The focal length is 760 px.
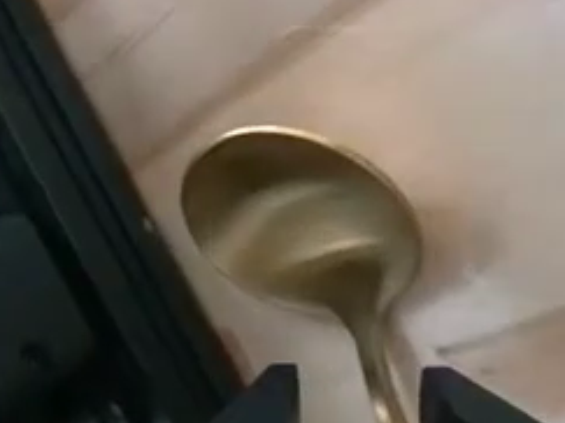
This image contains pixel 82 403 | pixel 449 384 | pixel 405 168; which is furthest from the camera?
pixel 82 403

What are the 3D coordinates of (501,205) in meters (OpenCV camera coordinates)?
(0.032, -0.001, 0.111)

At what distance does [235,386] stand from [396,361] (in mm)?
36

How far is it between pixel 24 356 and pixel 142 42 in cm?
6.0

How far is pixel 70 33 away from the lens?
150 millimetres

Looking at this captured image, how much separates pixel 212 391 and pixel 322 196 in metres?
0.048

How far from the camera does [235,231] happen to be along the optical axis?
12.9 cm

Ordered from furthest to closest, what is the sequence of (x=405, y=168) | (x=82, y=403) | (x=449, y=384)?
(x=82, y=403), (x=405, y=168), (x=449, y=384)

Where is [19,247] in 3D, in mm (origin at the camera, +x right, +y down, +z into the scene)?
(-45, 6, 131)

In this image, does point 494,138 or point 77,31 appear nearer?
point 494,138

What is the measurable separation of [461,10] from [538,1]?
0.011 m

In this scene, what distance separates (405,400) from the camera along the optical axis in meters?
0.128

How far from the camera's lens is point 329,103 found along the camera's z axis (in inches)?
4.81

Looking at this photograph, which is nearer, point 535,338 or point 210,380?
point 535,338

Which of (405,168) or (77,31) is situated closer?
(405,168)

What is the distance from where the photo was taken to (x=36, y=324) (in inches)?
4.99

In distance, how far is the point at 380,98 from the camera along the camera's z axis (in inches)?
4.61

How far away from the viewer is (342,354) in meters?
0.134

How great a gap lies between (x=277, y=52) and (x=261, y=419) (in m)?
0.065

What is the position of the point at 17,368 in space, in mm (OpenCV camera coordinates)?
(-43, 26, 122)

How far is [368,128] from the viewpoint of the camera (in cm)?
11.9

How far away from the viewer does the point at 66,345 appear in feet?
0.429
